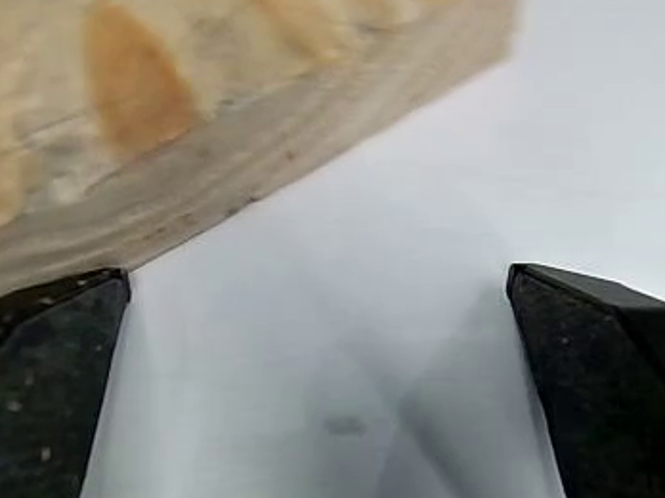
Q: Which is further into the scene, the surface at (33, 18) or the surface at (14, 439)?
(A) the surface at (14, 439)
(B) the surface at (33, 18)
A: B
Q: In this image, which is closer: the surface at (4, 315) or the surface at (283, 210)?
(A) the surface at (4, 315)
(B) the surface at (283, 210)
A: A
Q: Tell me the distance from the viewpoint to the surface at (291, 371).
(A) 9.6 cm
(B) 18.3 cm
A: A
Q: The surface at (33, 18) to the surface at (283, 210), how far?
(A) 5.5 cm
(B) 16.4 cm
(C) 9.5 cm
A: A
